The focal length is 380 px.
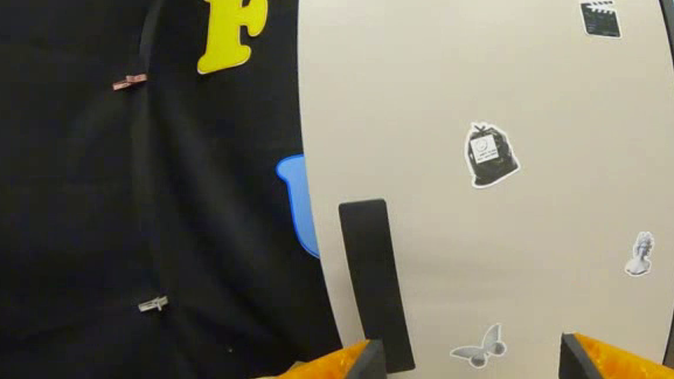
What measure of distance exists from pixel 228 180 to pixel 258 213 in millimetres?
120

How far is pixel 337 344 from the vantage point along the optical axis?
90.7 centimetres

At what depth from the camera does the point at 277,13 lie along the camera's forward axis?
848 millimetres

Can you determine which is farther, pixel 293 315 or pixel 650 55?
pixel 293 315

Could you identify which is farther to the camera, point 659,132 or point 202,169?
point 202,169

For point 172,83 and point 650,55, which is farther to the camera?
point 172,83

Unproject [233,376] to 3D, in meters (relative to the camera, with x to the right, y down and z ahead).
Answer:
(-0.360, 0.613, 0.993)

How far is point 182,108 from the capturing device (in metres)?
0.948

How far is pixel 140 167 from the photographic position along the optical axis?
3.160 ft

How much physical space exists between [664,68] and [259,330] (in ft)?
3.473

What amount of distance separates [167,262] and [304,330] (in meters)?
0.429

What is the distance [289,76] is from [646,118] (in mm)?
753

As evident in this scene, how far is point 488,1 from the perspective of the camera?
23.5 cm

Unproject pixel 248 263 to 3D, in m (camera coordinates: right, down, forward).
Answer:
(-0.232, 0.207, 0.935)

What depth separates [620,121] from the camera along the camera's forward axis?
9.42 inches

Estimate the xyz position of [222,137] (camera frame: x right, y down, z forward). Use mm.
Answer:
(-292, -140, 920)

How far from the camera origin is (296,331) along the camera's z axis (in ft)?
3.066

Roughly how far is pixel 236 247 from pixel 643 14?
0.942m

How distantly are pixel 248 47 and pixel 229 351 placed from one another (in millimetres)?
921

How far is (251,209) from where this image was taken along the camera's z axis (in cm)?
92.0

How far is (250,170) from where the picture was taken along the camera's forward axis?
90.7 centimetres
